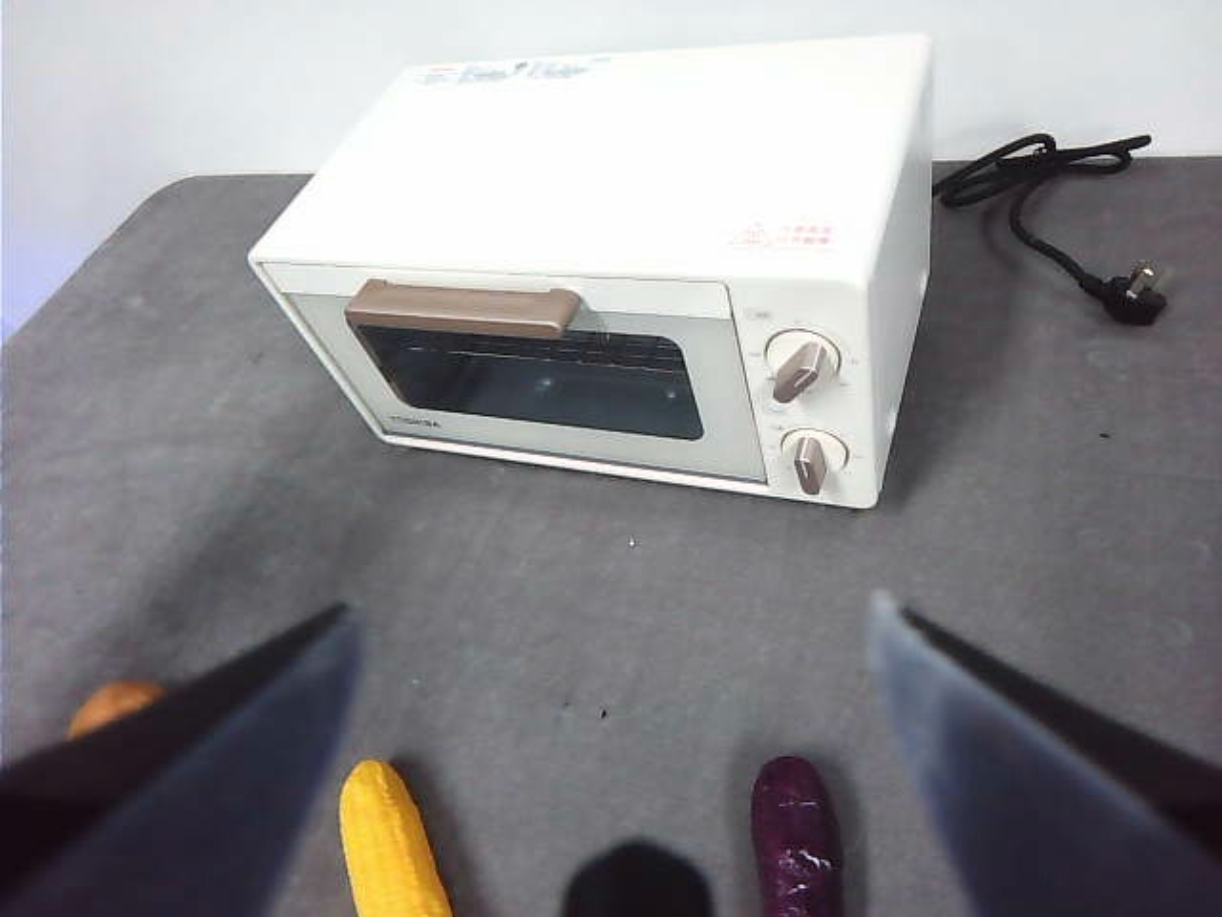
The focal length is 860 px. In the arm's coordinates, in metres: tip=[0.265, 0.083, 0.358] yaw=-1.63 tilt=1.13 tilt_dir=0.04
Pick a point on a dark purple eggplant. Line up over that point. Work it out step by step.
Dark purple eggplant: at (799, 858)
Spot straight below the gripper: below the image
Error right in the image ≈ 0.024 m
Error up in the image ≈ 0.061 m
Image right, in the arm's axes = (cos(yaw), sin(yaw)) = (cos(-1.63), sin(-1.63)) = (-0.059, -0.998)
Image up, in the arm's axes = (-sin(yaw), cos(yaw)) = (0.998, -0.059)
Move = error right * image right + error up * image up = 0.024 * (-0.059, -0.998) + 0.061 * (0.998, -0.059) = (0.059, -0.028) m
Target = tip + move = (0.265, 0.083) + (0.059, -0.028) = (0.324, 0.055) m
Distance to move = sqrt(0.059^2 + (-0.028)^2) = 0.065 m
Lined up to begin with (within 0.02 m)? 0.065 >= 0.02, so no
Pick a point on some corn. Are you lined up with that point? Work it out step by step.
Corn: at (392, 870)
Spot straight below the gripper: below the image
Error right in the image ≈ -0.172 m
Error up in the image ≈ 0.067 m
Image right, in the arm's axes = (cos(yaw), sin(yaw)) = (cos(-1.63), sin(-1.63)) = (-0.059, -0.998)
Image up, in the arm's axes = (-sin(yaw), cos(yaw)) = (0.998, -0.059)
Move = error right * image right + error up * image up = -0.172 * (-0.059, -0.998) + 0.067 * (0.998, -0.059) = (0.077, 0.168) m
Target = tip + move = (0.265, 0.083) + (0.077, 0.168) = (0.342, 0.251) m
Distance to move = sqrt(0.077^2 + 0.168^2) = 0.185 m
Lined up (within 0.02 m)? 0.185 >= 0.02, so no
